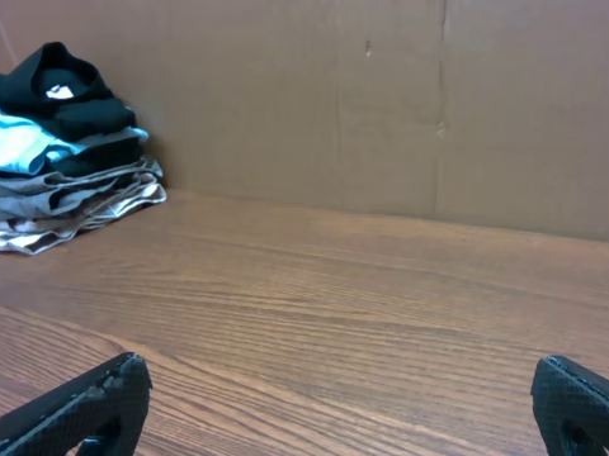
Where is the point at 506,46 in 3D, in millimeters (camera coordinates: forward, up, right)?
(489, 227, 252)

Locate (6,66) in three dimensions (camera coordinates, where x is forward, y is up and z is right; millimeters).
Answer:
(864, 322, -589)

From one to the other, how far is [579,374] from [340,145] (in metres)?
0.58

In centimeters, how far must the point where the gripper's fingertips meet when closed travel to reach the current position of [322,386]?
26.3

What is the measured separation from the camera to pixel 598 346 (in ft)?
1.15

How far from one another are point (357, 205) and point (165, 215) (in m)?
0.32

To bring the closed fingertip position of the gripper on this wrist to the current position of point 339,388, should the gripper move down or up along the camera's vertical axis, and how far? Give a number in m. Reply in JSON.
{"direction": "down", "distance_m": 0.097}

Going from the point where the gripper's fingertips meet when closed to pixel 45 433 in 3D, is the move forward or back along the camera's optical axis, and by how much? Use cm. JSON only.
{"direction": "back", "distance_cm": 2.8}

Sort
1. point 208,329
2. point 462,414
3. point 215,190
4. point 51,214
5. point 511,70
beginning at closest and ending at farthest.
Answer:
1. point 462,414
2. point 208,329
3. point 511,70
4. point 51,214
5. point 215,190

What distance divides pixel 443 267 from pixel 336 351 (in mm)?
195

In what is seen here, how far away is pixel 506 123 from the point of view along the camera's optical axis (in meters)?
0.53

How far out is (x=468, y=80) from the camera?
1.720ft

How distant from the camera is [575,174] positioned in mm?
517

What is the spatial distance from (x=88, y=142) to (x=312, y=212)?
14.35 inches

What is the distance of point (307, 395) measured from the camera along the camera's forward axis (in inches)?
13.08

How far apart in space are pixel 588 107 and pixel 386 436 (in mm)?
462

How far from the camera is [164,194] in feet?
2.53

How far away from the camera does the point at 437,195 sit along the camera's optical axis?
61.0cm

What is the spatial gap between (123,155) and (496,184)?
1.972 ft

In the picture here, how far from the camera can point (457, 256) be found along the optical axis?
518mm

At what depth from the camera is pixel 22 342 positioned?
1.391 ft

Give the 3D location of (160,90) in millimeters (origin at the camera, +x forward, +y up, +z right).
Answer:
(731, 238, -247)

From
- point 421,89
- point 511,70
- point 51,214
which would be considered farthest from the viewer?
point 51,214

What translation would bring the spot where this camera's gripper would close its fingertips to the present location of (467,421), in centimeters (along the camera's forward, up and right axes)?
(20.0, -10.9, 11.3)

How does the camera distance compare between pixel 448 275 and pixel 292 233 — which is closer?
pixel 448 275

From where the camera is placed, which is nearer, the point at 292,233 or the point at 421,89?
the point at 421,89

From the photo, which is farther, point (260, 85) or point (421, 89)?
point (260, 85)
